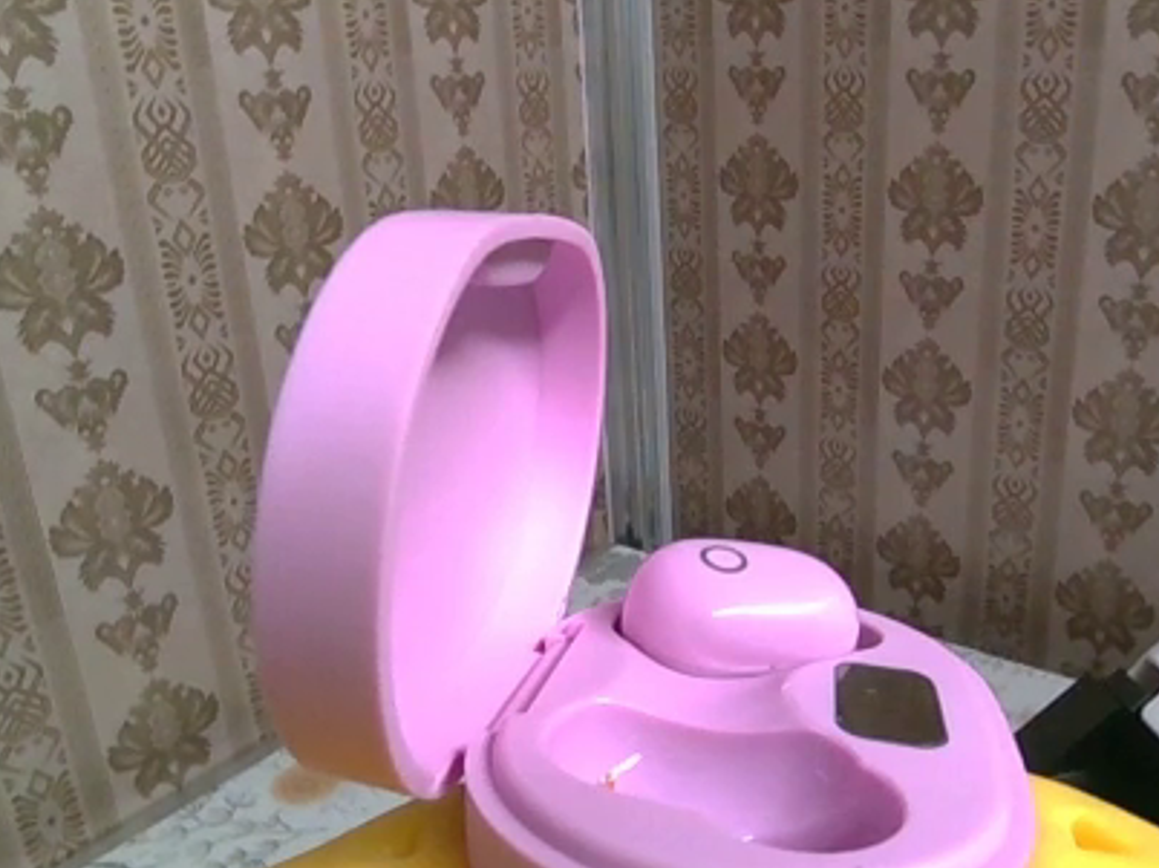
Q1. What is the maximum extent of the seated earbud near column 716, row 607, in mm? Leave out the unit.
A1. 20

